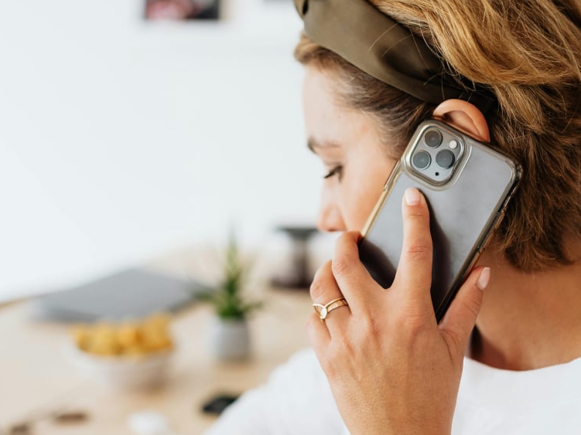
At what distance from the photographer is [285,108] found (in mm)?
2737

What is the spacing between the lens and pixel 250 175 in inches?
111

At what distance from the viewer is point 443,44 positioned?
741 mm

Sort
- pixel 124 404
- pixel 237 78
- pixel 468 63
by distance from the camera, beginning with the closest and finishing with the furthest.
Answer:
pixel 468 63
pixel 124 404
pixel 237 78

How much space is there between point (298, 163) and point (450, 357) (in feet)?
6.82

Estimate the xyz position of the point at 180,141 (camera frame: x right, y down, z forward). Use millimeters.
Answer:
(-414, -286, 2899)

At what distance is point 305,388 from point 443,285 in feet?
1.29

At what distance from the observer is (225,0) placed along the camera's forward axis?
8.98 feet

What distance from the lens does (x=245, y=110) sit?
2.79 metres

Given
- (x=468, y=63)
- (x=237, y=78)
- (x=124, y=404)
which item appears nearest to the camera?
(x=468, y=63)

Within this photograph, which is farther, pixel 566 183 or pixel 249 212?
pixel 249 212

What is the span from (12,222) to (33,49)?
2.39ft

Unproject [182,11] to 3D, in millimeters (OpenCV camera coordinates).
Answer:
(-391, -743, 2782)

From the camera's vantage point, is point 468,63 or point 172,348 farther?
point 172,348

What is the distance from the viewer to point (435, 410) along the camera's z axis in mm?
680

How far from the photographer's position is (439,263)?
0.75m

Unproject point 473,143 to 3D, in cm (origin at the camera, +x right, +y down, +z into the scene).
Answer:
(17, -7, 74)

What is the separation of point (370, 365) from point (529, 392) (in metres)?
0.19

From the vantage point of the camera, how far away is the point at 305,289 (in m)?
2.09

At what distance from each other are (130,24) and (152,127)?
0.40 meters

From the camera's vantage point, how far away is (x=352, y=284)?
73cm

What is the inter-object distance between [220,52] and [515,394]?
2.20 m

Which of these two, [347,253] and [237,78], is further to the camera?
[237,78]
